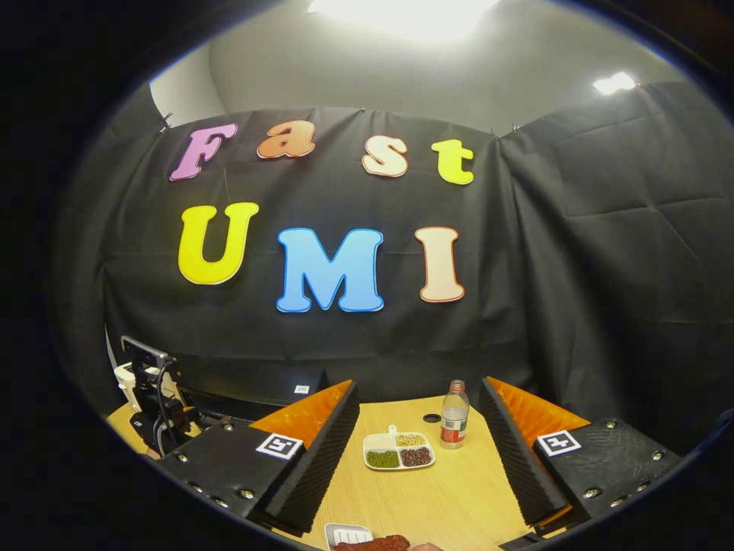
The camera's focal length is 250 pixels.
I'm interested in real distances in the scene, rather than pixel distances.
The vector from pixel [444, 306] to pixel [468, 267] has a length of one hundred seventy-nine millimetres.
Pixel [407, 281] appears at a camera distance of seven hundred seventy-eight millimetres.
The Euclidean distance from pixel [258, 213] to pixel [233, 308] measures three hundred fifty millimetres.
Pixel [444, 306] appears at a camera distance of seven hundred seventy-seven millimetres.
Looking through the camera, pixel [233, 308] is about seven hundred ten millimetres away.
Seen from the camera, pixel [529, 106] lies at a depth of eight hundred fifty-five millimetres.
